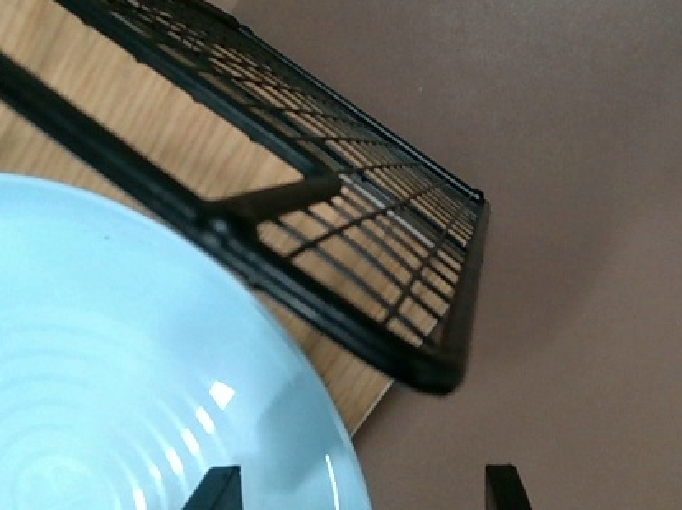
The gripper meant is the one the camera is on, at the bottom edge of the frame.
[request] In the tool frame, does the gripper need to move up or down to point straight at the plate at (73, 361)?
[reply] Up
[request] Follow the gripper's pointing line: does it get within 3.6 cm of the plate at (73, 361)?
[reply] No
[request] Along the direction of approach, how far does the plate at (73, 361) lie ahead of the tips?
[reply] Approximately 0.5 cm
